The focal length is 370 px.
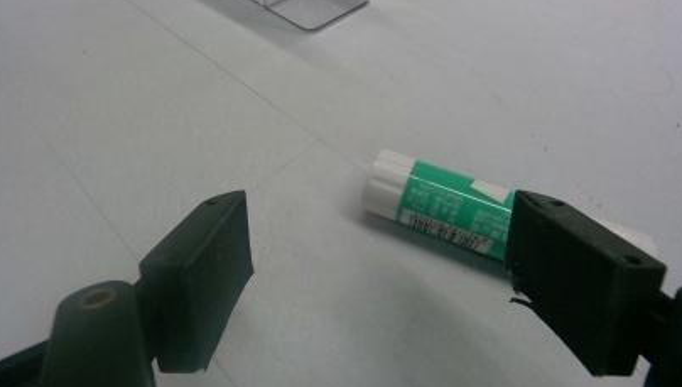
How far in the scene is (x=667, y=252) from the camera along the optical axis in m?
0.145

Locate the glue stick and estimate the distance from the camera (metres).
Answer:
[436,203], 0.132 metres

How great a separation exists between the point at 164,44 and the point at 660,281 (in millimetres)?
249

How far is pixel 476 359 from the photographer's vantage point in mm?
123

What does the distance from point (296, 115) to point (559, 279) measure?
0.141m

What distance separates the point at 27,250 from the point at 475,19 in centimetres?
26.8

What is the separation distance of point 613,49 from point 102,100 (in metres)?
0.297

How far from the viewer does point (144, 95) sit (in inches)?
7.65

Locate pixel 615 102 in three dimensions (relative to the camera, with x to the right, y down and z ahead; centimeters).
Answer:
(14.8, -4.9, 19.4)

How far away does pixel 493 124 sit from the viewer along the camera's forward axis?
0.184 meters

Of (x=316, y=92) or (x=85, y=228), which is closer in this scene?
(x=85, y=228)

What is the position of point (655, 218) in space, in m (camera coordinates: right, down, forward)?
(0.135, 0.011, 0.154)

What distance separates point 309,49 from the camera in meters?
0.217

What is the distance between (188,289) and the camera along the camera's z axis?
0.211ft

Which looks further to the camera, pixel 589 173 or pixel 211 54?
pixel 211 54

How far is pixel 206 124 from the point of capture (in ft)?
0.599

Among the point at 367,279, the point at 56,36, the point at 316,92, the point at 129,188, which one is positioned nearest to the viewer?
the point at 367,279

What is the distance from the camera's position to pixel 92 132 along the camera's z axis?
0.179 metres
